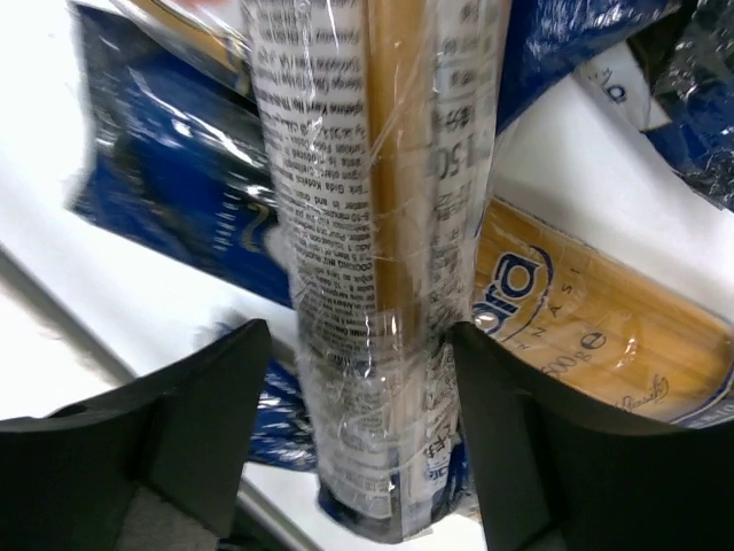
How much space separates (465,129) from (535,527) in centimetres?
8.1

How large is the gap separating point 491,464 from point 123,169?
13.6 cm

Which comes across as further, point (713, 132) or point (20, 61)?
point (20, 61)

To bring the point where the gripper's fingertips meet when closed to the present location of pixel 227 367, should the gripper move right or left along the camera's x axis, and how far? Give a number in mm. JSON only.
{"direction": "left", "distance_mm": 31}

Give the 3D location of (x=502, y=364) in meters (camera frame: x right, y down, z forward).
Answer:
(0.029, 0.021, 0.103)

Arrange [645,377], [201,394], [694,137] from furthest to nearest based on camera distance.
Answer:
[645,377], [694,137], [201,394]

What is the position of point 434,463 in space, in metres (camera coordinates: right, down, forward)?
(0.021, 0.070, 0.163)

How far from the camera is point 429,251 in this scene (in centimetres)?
11.7

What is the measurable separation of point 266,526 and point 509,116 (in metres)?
0.347

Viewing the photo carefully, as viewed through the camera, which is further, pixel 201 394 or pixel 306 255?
pixel 306 255

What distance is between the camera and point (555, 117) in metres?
0.149

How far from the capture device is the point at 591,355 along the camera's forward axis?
174 mm

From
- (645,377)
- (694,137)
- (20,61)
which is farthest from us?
(645,377)

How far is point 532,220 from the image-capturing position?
161 mm

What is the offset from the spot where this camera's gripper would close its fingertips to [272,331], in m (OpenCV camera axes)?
(-0.045, 0.010, 0.070)

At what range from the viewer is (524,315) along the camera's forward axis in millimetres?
169

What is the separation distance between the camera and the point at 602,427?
0.063 m

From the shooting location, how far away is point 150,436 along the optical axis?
7.5 cm

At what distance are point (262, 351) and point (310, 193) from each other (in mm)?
61

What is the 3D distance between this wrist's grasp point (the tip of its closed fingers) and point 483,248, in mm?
52

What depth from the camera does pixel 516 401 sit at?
8.3cm

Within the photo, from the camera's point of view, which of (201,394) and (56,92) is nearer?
(201,394)

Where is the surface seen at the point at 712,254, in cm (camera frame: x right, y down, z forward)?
(13.0, -0.7, 17.3)

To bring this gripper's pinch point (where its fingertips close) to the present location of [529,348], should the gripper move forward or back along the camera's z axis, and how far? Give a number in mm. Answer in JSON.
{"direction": "forward", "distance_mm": 25}

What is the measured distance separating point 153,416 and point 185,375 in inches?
0.78

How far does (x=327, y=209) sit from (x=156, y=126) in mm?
64

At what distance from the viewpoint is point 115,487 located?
65 mm
